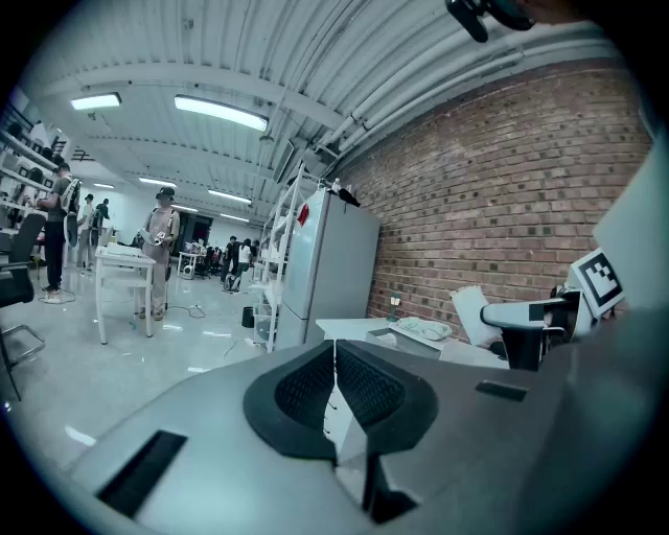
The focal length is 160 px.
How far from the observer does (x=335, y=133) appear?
144.8 centimetres

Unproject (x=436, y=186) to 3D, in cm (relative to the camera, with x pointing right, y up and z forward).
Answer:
(70.4, 54.2, 90.5)

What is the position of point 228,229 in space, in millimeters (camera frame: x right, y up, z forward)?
(-3161, 1083, 4169)

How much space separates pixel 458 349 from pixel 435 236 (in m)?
0.660

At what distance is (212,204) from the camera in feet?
13.083

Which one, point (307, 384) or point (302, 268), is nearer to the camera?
point (307, 384)

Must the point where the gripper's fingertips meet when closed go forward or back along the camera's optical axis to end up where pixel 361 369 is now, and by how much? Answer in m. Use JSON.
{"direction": "back", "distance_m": 0.032}

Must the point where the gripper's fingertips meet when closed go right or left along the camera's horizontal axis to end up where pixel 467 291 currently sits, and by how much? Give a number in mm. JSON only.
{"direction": "right", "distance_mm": 156}

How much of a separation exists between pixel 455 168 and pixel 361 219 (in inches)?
29.37

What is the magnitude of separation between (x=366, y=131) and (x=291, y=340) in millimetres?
2052

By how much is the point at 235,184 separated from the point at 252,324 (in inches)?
141.26

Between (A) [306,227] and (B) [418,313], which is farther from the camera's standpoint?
(A) [306,227]

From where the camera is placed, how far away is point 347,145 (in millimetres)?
1595

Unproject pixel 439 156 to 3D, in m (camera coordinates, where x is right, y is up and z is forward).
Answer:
(0.769, 0.795, 0.883)

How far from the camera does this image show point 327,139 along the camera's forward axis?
163.5cm

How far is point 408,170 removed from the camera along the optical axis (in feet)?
3.679

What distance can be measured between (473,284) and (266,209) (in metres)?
4.656

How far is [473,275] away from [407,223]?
0.587 meters

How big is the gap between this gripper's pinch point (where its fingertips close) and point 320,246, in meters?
0.866

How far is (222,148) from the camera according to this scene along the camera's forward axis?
7.072 feet

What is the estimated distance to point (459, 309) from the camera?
15.8 centimetres

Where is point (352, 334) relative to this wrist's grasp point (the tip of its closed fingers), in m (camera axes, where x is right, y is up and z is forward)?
(0.076, -0.253, 0.546)

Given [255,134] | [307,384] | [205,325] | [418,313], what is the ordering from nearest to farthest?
1. [307,384]
2. [418,313]
3. [205,325]
4. [255,134]

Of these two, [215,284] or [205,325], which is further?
[215,284]

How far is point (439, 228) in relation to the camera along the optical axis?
86.8 centimetres

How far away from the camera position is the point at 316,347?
0.095m

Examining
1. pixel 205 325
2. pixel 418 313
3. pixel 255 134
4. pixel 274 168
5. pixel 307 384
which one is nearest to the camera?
pixel 307 384
